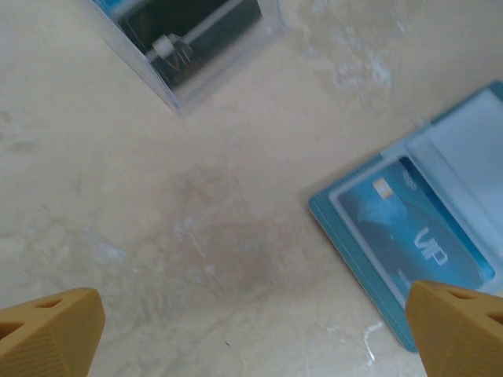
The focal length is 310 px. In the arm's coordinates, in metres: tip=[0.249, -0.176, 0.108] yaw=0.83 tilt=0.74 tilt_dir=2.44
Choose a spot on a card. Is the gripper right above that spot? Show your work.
Card: pixel (407, 233)
Where the gripper would land: (255, 286)
Error right in the picture ≈ 0.090 m
Error up in the picture ≈ 0.031 m
Picture right, in the arm's axes = (cos(yaw), sin(yaw)) = (cos(0.83), sin(0.83)) = (0.675, 0.738)
Picture up, in the arm's axes = (-sin(yaw), cos(yaw)) = (-0.738, 0.675)
Move = error right * picture right + error up * picture up = 0.090 * (0.675, 0.738) + 0.031 * (-0.738, 0.675) = (0.038, 0.087) m
Goal = tip + move = (0.249, -0.176) + (0.038, 0.087) = (0.287, -0.089) m
Length of the move = sqrt(0.038^2 + 0.087^2) = 0.095 m
Lined up (within 0.02 m)? 0.095 >= 0.02, so no
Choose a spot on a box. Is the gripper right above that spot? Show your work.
Box: pixel (181, 43)
Where the gripper would land: (255, 286)
Error right in the picture ≈ -0.047 m
Error up in the picture ≈ 0.148 m
Picture right, in the arm's axes = (cos(yaw), sin(yaw)) = (cos(0.83), sin(0.83)) = (0.675, 0.738)
Picture up, in the arm's axes = (-sin(yaw), cos(yaw)) = (-0.738, 0.675)
Move = error right * picture right + error up * picture up = -0.047 * (0.675, 0.738) + 0.148 * (-0.738, 0.675) = (-0.141, 0.065) m
Goal = tip + move = (0.249, -0.176) + (-0.141, 0.065) = (0.108, -0.111) m
Length of the move = sqrt((-0.141)^2 + 0.065^2) = 0.155 m
Lined up (within 0.02 m)? 0.155 >= 0.02, so no
